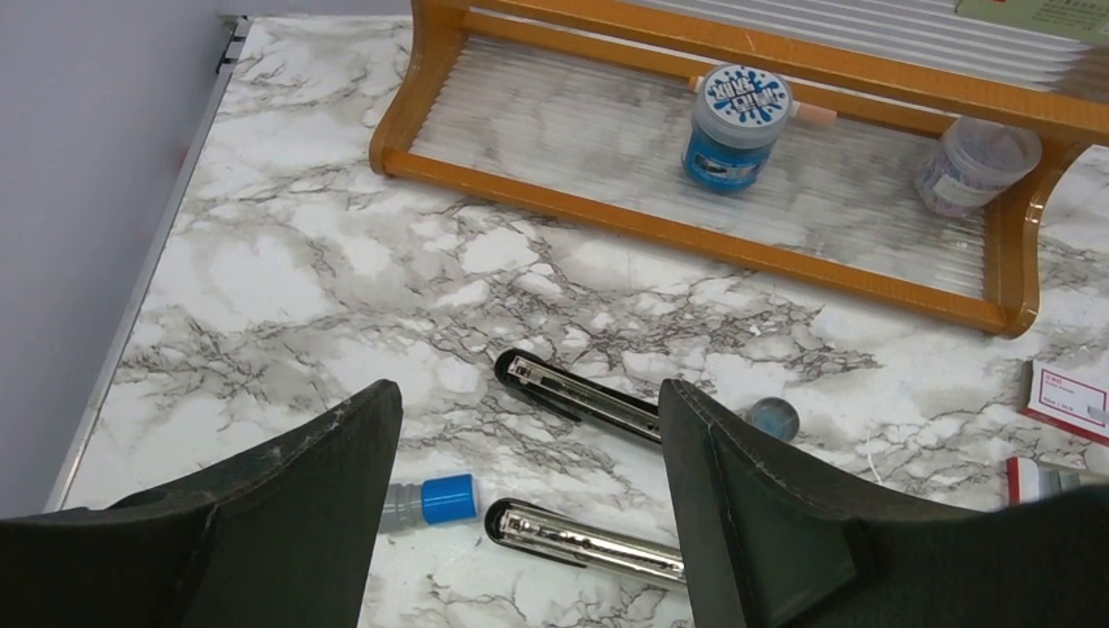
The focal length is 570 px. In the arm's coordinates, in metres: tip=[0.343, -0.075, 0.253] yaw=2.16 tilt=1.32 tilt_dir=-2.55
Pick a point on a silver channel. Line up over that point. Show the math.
Silver channel: at (536, 530)
Going straight down, the gripper lands at: (542, 507)
Gap right in the picture ≈ -0.003 m
Gap up in the picture ≈ -0.014 m
Picture right, in the arm's axes = (cos(yaw), sin(yaw)) = (cos(2.16), sin(2.16)) = (-0.556, 0.831)
Picture up, in the arm's axes = (-sin(yaw), cos(yaw)) = (-0.831, -0.556)
Move = gap right · picture right + gap up · picture up = -0.003 · (-0.556, 0.831) + (-0.014) · (-0.831, -0.556) = (0.013, 0.005) m
Goal = tip + move = (0.343, -0.075) + (0.013, 0.005) = (0.356, -0.070) m
Distance to move = √(0.013² + 0.005²) = 0.014 m
Lined up before the move (within 0.02 m)? 0.014 < 0.02, so yes
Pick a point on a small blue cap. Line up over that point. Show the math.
Small blue cap: at (449, 493)
Going straight down, the gripper lands at: (542, 507)
Gap right in the picture ≈ -0.056 m
Gap up in the picture ≈ 0.008 m
Picture right, in the arm's axes = (cos(yaw), sin(yaw)) = (cos(2.16), sin(2.16)) = (-0.556, 0.831)
Picture up, in the arm's axes = (-sin(yaw), cos(yaw)) = (-0.831, -0.556)
Move = gap right · picture right + gap up · picture up = -0.056 · (-0.556, 0.831) + 0.008 · (-0.831, -0.556) = (0.024, -0.051) m
Goal = tip + move = (0.343, -0.075) + (0.024, -0.051) = (0.367, -0.126) m
Distance to move = √(0.024² + (-0.051)²) = 0.056 m
Lined up before the move (within 0.02 m)? 0.056 ≥ 0.02, so no
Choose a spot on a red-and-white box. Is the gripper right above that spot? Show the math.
Red-and-white box: at (1069, 402)
Going straight down, the gripper lands at: (542, 507)
Gap right in the picture ≈ 0.357 m
Gap up in the picture ≈ 0.067 m
Picture right, in the arm's axes = (cos(yaw), sin(yaw)) = (cos(2.16), sin(2.16)) = (-0.556, 0.831)
Picture up, in the arm's axes = (-sin(yaw), cos(yaw)) = (-0.831, -0.556)
Move = gap right · picture right + gap up · picture up = 0.357 · (-0.556, 0.831) + 0.067 · (-0.831, -0.556) = (-0.254, 0.259) m
Goal = tip + move = (0.343, -0.075) + (-0.254, 0.259) = (0.089, 0.184) m
Distance to move = √((-0.254)² + 0.259²) = 0.363 m
Lined up (within 0.02 m)? 0.363 ≥ 0.02, so no
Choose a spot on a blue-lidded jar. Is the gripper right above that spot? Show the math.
Blue-lidded jar: at (744, 97)
Going straight down, the gripper lands at: (542, 507)
Gap right in the picture ≈ 0.140 m
Gap up in the picture ≈ 0.264 m
Picture right, in the arm's axes = (cos(yaw), sin(yaw)) = (cos(2.16), sin(2.16)) = (-0.556, 0.831)
Picture up, in the arm's axes = (-sin(yaw), cos(yaw)) = (-0.831, -0.556)
Move = gap right · picture right + gap up · picture up = 0.140 · (-0.556, 0.831) + 0.264 · (-0.831, -0.556) = (-0.297, -0.030) m
Goal = tip + move = (0.343, -0.075) + (-0.297, -0.030) = (0.046, -0.105) m
Distance to move = √((-0.297)² + (-0.030)²) = 0.299 m
Lined up (within 0.02 m)? 0.299 ≥ 0.02, so no
